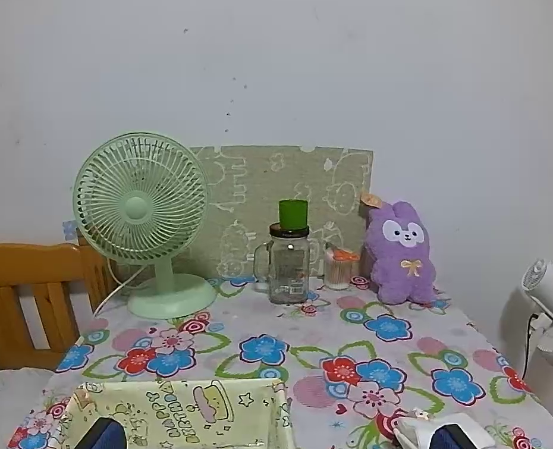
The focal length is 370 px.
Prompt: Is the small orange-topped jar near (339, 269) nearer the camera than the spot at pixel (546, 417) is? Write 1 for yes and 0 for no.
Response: 0

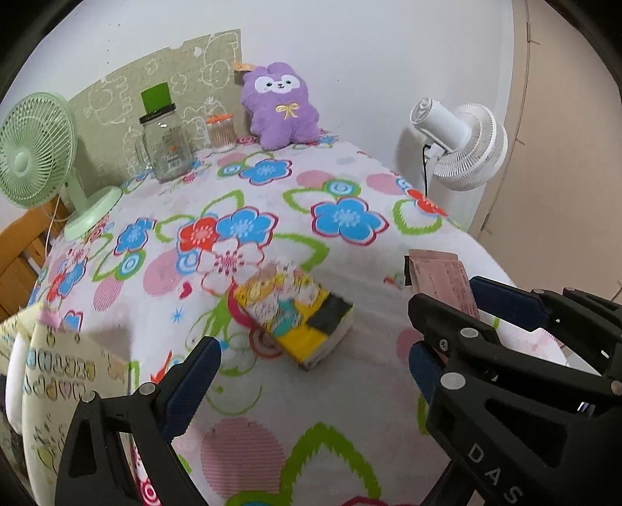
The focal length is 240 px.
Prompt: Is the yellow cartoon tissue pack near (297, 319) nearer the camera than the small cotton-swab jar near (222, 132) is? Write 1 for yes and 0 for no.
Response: 1

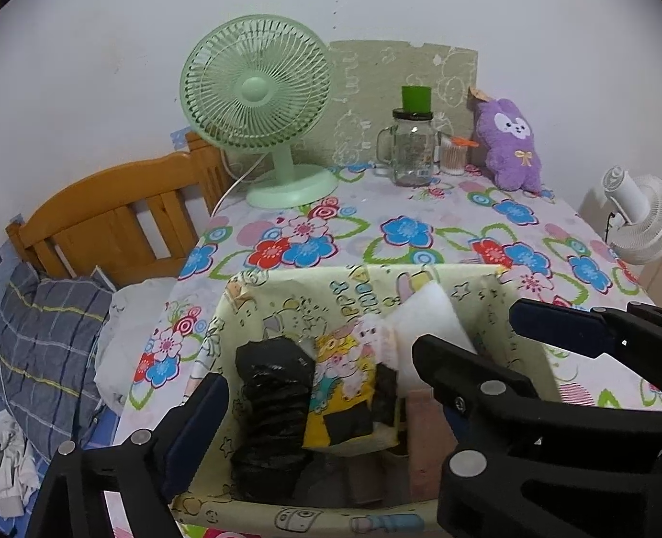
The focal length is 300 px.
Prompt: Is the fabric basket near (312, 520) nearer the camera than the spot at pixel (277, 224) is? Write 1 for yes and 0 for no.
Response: 1

